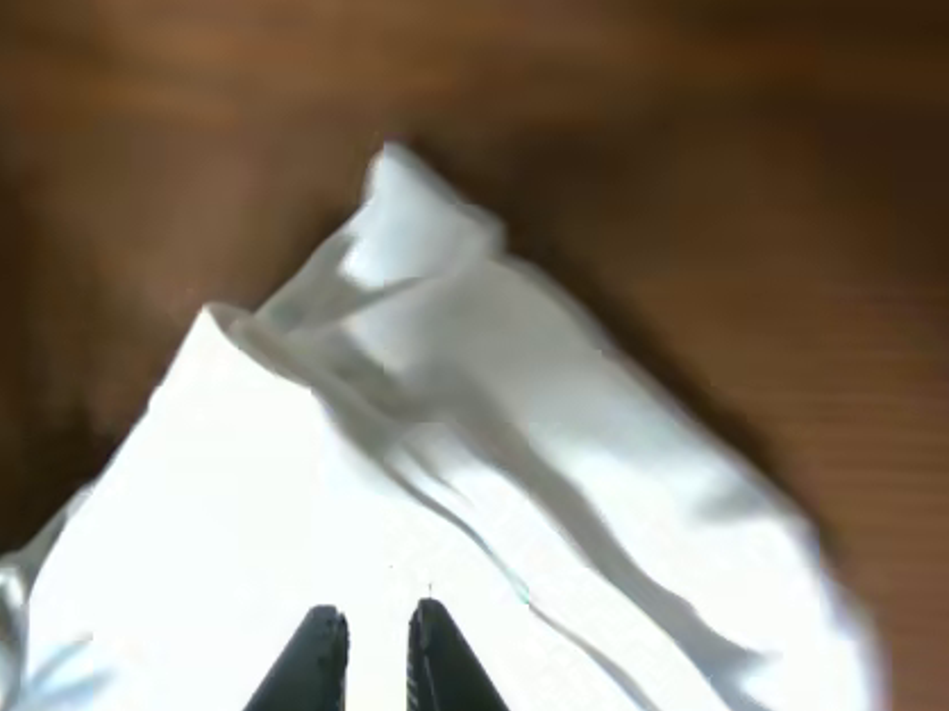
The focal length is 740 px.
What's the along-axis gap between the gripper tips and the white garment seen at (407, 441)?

about 3.7 inches

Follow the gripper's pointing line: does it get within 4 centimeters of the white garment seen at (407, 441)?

yes

